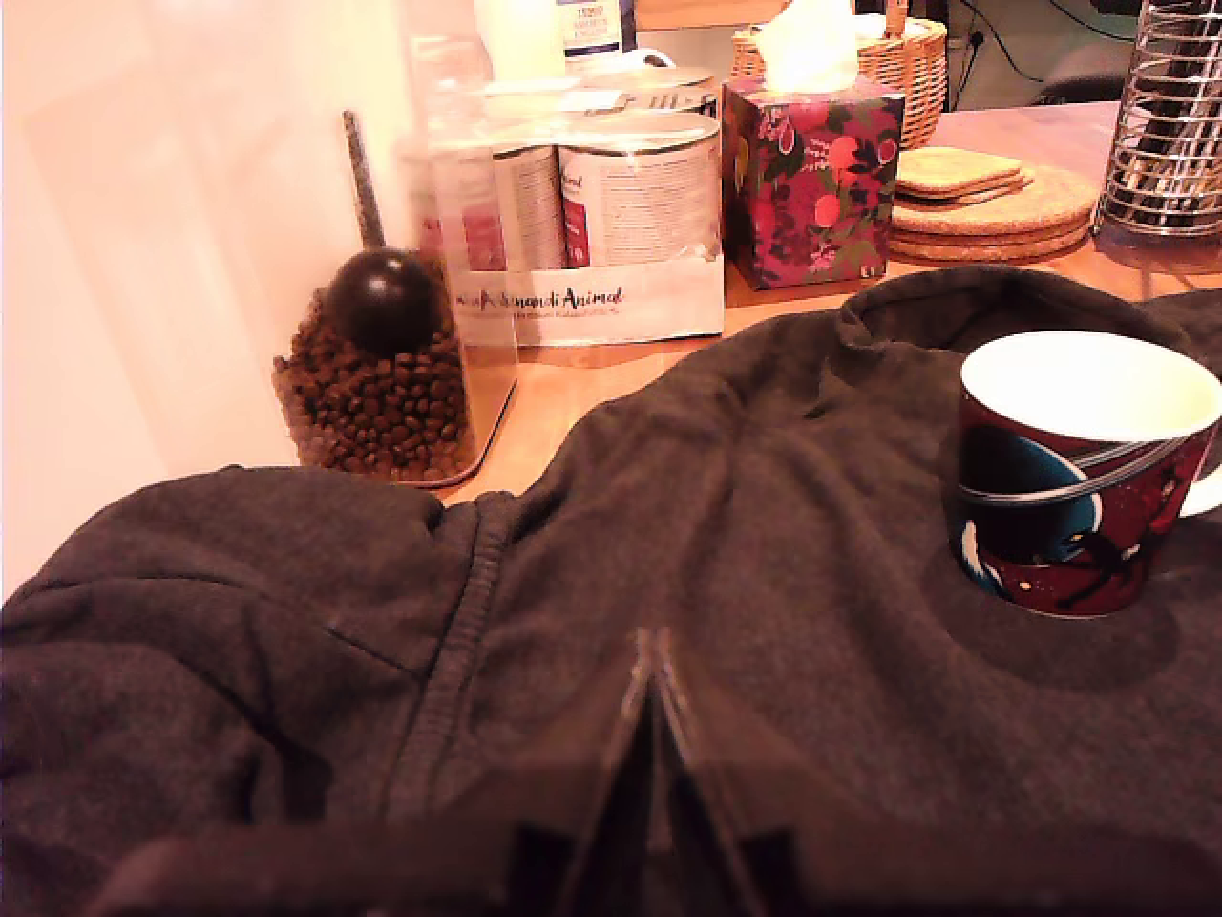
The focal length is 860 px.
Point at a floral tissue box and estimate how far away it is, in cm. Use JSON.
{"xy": [806, 176], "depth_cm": 61.1}
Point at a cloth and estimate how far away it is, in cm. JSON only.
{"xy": [764, 497], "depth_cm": 38.2}
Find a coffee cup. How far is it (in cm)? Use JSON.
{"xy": [1079, 480], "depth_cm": 29.2}
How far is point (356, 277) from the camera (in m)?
0.381
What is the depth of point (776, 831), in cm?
6.0
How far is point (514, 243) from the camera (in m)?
0.560
